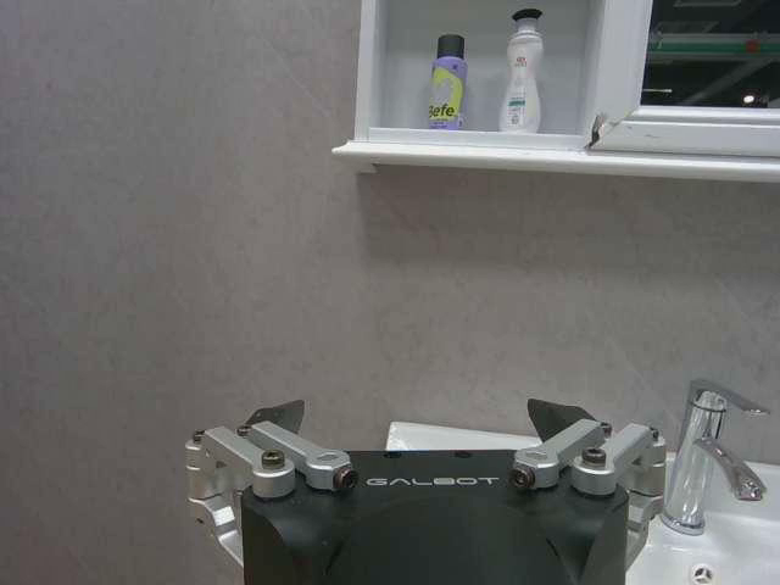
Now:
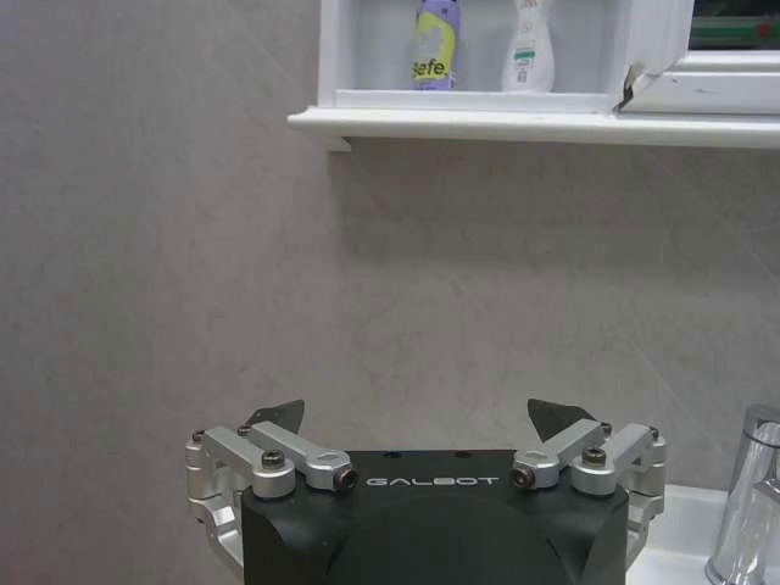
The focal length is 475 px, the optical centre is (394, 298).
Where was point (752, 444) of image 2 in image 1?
[694, 410]
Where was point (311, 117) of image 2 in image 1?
[349, 150]
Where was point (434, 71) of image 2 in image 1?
[446, 113]
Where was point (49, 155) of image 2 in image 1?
[120, 172]
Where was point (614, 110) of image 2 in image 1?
[585, 148]
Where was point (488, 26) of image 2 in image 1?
[488, 75]
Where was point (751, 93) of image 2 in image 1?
[686, 138]
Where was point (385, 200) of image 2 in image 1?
[403, 213]
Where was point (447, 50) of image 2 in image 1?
[457, 97]
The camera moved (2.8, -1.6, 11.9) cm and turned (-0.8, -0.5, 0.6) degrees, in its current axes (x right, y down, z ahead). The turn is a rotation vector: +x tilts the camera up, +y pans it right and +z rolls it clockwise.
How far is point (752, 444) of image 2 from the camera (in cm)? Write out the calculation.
In image 1: (694, 410)
Lens distortion: small
Corrected for the turn = (694, 410) rotated by (0.8, 0.5, -0.6) degrees = (700, 400)
Disparity in x = 700 - 752 = -52 px
Pixels from centre = 700 - 394 = 306 px
Depth = (focal length * move right - pixels from centre * move ahead) / disparity = (475 * 2.8 - 306 * 11.9) / (-52) = (1330 - 3641.4) / (-52) = -2311.4 / (-52) = 44.5 cm
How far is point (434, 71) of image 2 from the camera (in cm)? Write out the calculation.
In image 1: (446, 113)
Lens distortion: small
Corrected for the turn = (446, 113) rotated by (0.8, 0.5, -0.6) degrees = (449, 105)
Disparity in y = 105 - 71 = 34 px
Pixels from centre = 105 - 298 = -193 px
Depth = (focal length * move down - pixels from centre * move ahead) / disparity = (475 * (-1.6) - (-193) * 11.9) / 34 = (-760 - (-2296.7)) / 34 = 1536.7 / 34 = 45.2 cm
